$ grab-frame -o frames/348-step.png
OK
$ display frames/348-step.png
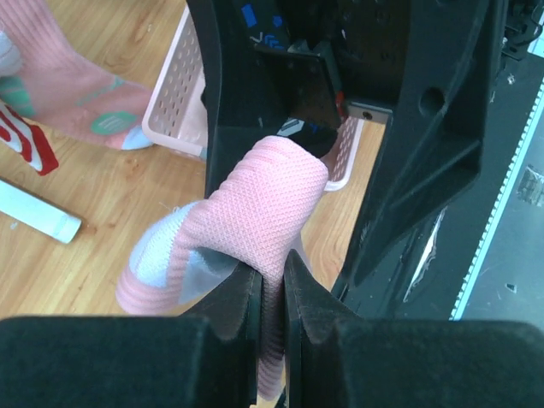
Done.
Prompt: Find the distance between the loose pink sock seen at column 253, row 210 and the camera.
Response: 4.4 inches.

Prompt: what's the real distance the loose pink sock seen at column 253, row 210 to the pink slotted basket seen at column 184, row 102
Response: ~14.2 inches

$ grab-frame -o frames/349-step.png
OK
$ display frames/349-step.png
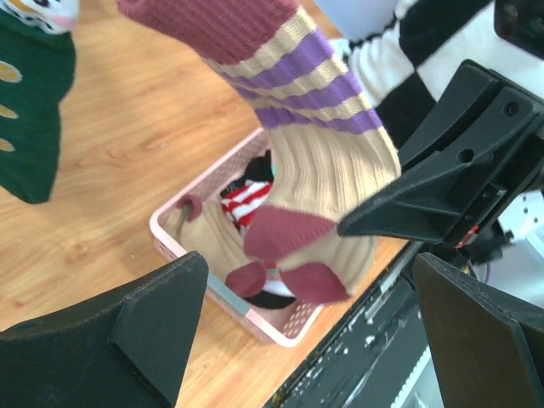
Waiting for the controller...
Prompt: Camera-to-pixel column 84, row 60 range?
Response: Roughly 21.8 inches.

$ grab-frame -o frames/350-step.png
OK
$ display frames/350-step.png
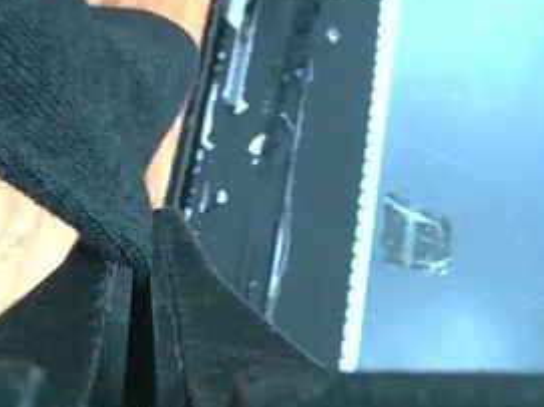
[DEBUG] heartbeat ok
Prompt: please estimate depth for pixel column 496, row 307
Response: Close to 24.5 inches.

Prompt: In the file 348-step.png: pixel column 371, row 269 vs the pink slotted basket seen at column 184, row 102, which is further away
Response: The pink slotted basket seen at column 184, row 102 lies farther out.

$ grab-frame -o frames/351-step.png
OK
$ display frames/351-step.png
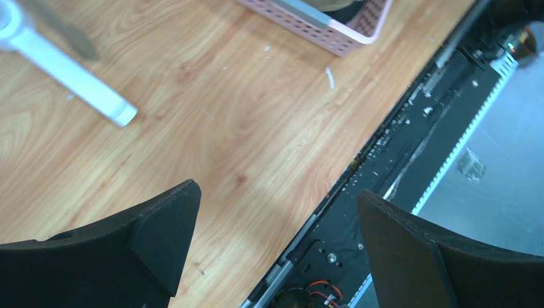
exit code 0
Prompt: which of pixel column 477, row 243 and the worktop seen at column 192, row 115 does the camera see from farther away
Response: It's the worktop seen at column 192, row 115.

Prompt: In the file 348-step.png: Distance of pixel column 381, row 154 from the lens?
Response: I'd say 5.3 inches.

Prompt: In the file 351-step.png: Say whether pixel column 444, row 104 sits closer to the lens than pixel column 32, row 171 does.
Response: no

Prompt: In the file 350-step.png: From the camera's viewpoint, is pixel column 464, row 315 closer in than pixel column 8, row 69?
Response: no

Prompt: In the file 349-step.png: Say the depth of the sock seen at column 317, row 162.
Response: Roughly 7.9 inches.

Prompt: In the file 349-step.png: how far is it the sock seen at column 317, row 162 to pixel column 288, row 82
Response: About 2.3 inches.

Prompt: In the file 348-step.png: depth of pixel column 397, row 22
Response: It's 5.4 inches away.

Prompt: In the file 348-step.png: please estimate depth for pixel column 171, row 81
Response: 15.3 inches, roughly.

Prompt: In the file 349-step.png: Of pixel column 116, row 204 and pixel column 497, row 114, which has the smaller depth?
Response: Pixel column 497, row 114.

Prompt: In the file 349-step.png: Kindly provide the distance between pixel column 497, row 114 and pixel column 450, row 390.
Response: They're about 5.8 inches apart.

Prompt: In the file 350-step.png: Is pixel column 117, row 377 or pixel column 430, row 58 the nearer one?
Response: Pixel column 117, row 377, it seems.

